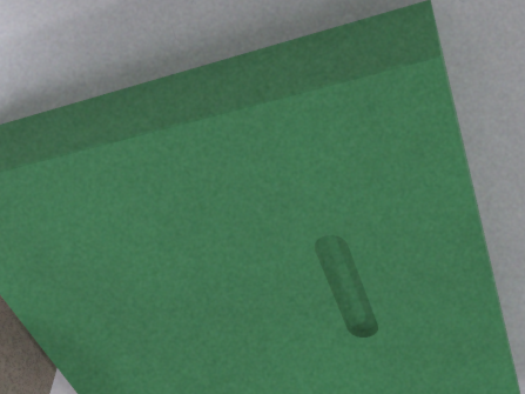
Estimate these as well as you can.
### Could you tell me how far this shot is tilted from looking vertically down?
about 39 degrees

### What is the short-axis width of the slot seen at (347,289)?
about 1 centimeter

